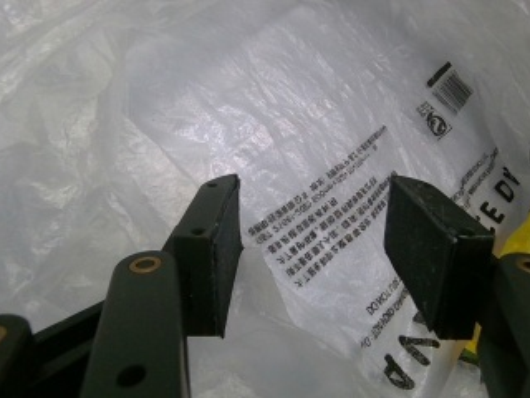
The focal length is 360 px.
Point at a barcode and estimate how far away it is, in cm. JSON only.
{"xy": [452, 92], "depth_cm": 22.3}
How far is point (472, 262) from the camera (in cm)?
7.3
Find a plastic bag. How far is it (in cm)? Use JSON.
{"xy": [106, 101], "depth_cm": 13.4}
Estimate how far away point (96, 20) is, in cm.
14.7
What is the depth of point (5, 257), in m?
0.104
